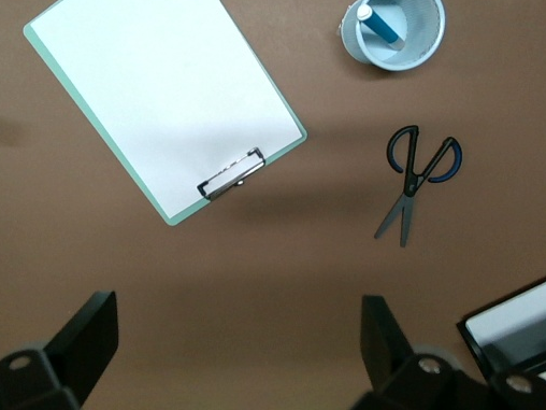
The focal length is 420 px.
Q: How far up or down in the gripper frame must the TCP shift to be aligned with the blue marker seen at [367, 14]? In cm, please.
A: up: 16.4 cm
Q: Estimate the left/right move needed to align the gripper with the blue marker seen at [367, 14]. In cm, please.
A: right: 10.6 cm
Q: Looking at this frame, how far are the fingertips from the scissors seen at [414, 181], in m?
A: 0.428 m
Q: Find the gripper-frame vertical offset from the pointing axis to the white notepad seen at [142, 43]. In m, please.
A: up: 0.154 m
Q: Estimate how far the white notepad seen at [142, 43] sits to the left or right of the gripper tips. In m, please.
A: left: 0.143 m
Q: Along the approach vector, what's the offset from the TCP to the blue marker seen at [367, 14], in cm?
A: 25.2 cm
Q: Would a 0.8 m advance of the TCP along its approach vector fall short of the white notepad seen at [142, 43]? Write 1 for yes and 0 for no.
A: 0
